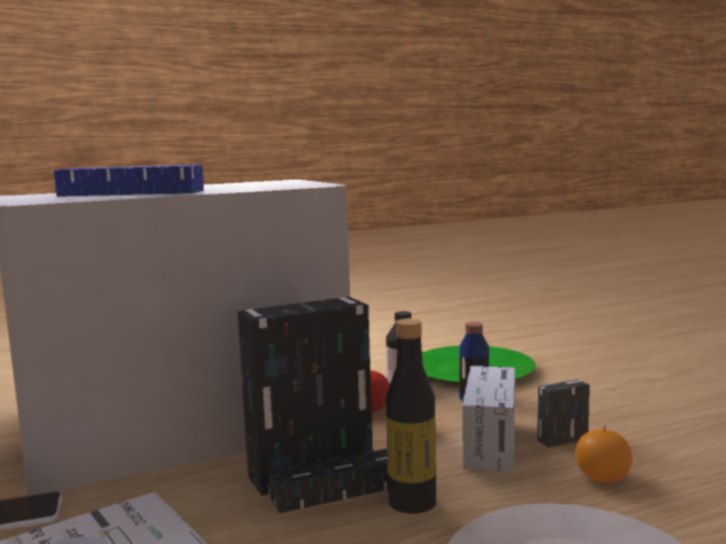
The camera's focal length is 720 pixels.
- Compute the depth of the bottle at (411, 426) in camera coordinates. Round it.
- Measured from the camera, the bottle at (411, 426) is 85 cm away.
- Need depth of the box at (488, 419) from the camera. Round it.
- The box at (488, 419) appears at a camera distance of 97 cm.
- I want to know how far the point at (390, 445) is from the camera. Round it.
- Relative to the camera, the point at (390, 445) sits at a depth of 87 cm.
- In three-dimensional space, how far apart are the box at (488, 419) and the point at (376, 461)? Round it.
- Between the box at (488, 419) and the point at (376, 461), the distance is 16 cm.
- the depth at the point at (614, 280)? Round it.
- Along the camera's viewing axis, the point at (614, 280) is 222 cm out.
- Q: distance between the point at (10, 409) and the point at (614, 280)? Round it.
- The 3D distance between the point at (10, 409) and the point at (614, 280) comes to 170 cm.
- What depth would a depth sensor at the camera report for the point at (376, 461)? Round it.
- Looking through the camera, the point at (376, 461) is about 93 cm away.
- Ranking the point at (476, 413) and the point at (10, 409) by distance from the camera, which comes out farther?
- Checking the point at (476, 413) against the point at (10, 409), the farther from the camera turns out to be the point at (10, 409).
